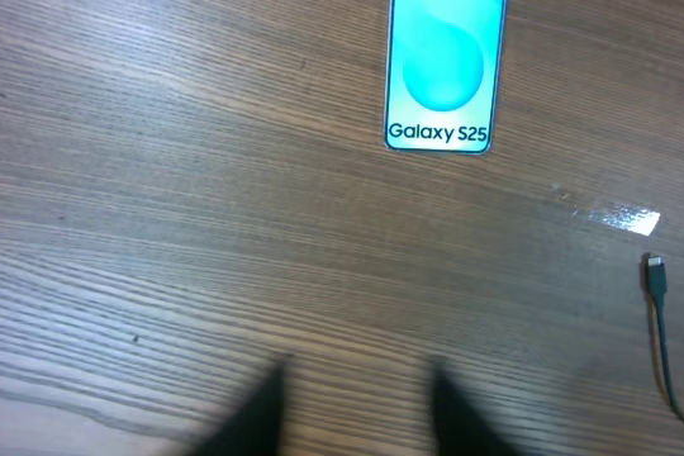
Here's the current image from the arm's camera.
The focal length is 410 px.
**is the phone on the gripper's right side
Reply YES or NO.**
YES

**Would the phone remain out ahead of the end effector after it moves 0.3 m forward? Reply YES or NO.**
NO

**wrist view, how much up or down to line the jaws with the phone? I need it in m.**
up by 0.063 m

